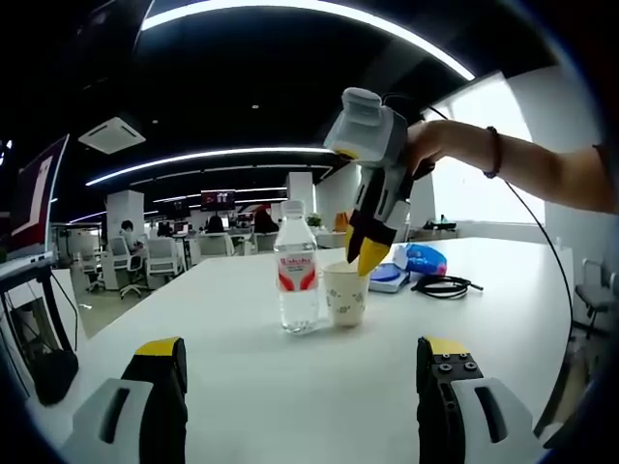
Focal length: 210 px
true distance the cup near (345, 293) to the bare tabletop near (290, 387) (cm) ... 14.2
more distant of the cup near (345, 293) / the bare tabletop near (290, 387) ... cup
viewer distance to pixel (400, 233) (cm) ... 259.2
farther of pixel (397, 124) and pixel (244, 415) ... pixel (397, 124)
